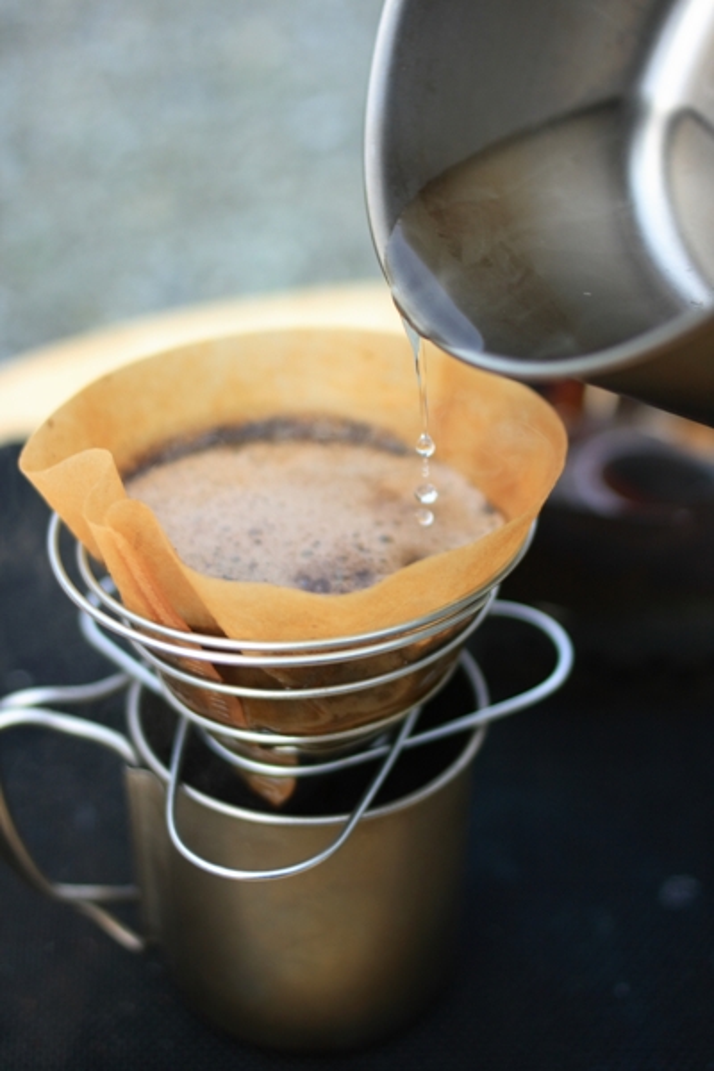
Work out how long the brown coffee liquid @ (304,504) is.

84 mm

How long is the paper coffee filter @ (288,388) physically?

117 mm

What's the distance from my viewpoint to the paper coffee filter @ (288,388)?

378 mm

